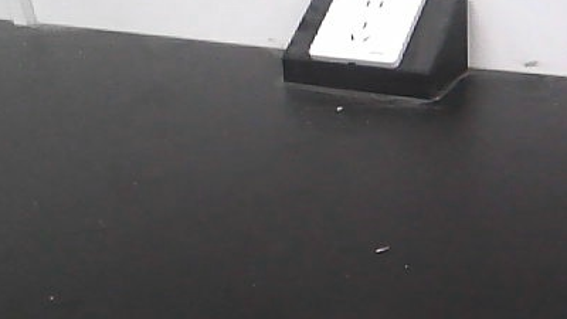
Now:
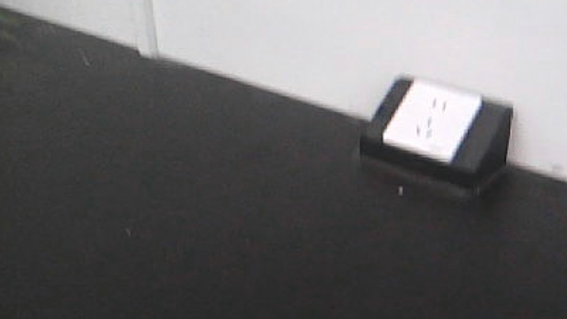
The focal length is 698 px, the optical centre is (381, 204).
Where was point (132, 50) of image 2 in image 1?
[4, 22]
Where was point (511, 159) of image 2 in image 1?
[472, 64]
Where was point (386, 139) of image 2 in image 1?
[314, 56]
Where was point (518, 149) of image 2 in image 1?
[479, 50]
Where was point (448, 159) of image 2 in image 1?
[394, 64]
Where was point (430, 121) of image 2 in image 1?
[365, 24]
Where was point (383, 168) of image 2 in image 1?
[315, 91]
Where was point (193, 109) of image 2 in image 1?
[74, 66]
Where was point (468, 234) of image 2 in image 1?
[432, 143]
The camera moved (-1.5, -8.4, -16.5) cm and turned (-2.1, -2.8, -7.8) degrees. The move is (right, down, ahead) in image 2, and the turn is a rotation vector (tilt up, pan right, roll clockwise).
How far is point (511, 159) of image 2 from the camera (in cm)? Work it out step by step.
Same point in image 1: (472, 64)
Lens distortion: small
Without the rotation = (472, 64) rotated by (2.1, 2.8, 7.8) degrees = (528, 52)
Disparity in y = 52 − 159 = -107 px
Pixels from centre = 52 − 204 = -152 px
Depth = (focal length × move down − pixels from centre × move ahead) / disparity = (698 × (-8.4) − (-152) × (-16.5)) / (-107) = (-5863.2 − 2508) / (-107) = -8371.2 / (-107) = 78.2 cm
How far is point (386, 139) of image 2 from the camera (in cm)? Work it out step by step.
Same point in image 1: (314, 56)
Lens distortion: small
Without the rotation = (314, 56) rotated by (2.1, 2.8, 7.8) degrees = (370, 24)
Disparity in y = 24 − 139 = -115 px
Pixels from centre = 24 − 204 = -180 px
Depth = (focal length × move down − pixels from centre × move ahead) / disparity = (698 × (-8.4) − (-180) × (-16.5)) / (-115) = (-5863.2 − 2970) / (-115) = -8833.2 / (-115) = 76.8 cm
